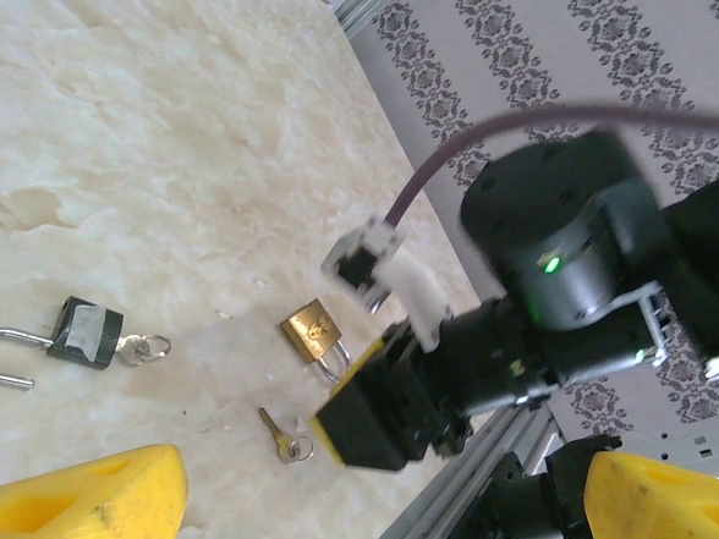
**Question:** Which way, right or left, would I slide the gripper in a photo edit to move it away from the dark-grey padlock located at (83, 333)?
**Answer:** right

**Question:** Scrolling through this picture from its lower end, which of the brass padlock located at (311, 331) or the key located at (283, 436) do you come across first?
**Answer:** the key

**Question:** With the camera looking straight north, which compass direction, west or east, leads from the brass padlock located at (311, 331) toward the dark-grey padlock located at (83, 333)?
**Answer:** west

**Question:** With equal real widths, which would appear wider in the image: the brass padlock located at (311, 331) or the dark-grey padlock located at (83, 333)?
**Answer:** the dark-grey padlock

